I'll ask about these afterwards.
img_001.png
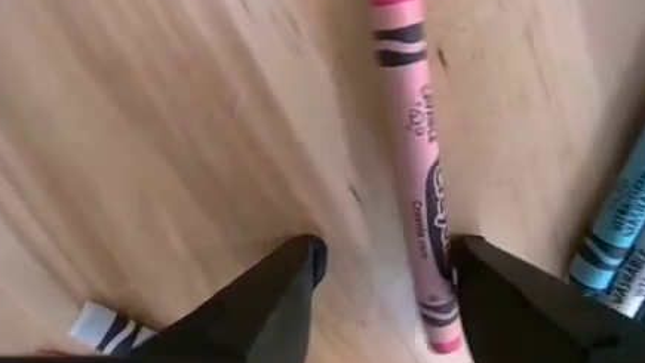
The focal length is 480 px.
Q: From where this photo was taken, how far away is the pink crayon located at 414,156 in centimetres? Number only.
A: 9.2
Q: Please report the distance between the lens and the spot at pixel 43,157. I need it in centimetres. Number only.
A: 9.7
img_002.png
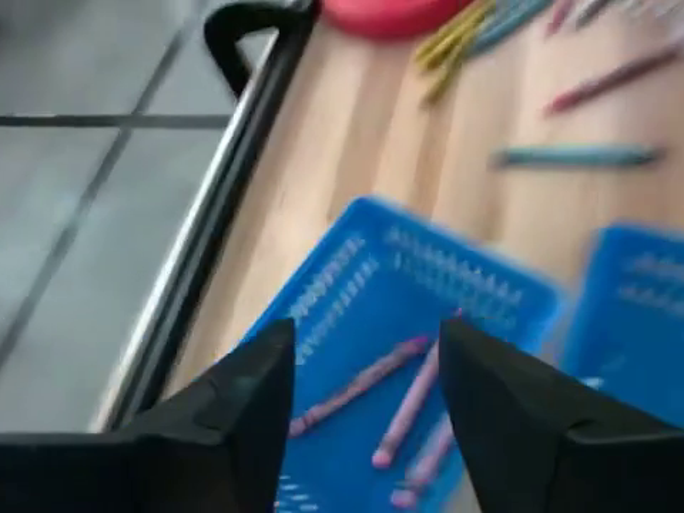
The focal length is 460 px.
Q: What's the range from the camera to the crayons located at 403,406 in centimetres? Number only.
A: 23.7
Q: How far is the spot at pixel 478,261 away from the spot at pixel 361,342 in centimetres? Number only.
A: 8.4
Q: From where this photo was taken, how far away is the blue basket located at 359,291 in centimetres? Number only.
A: 27.6
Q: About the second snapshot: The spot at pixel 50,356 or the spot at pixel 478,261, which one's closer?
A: spot at pixel 478,261
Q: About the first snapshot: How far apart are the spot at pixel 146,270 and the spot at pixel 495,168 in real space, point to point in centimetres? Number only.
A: 8.0
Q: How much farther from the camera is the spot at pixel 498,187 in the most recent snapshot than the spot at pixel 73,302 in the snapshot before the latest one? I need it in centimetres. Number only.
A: 17.7
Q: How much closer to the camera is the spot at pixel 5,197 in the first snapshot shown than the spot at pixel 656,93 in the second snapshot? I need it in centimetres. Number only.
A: 19.1
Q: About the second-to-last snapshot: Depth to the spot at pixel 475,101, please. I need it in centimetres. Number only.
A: 9.3
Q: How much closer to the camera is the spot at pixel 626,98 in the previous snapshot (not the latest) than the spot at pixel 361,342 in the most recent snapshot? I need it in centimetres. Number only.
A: 17.1
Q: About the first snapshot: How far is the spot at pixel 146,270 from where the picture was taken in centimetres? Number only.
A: 11.0
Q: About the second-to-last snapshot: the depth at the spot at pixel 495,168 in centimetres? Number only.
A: 10.0
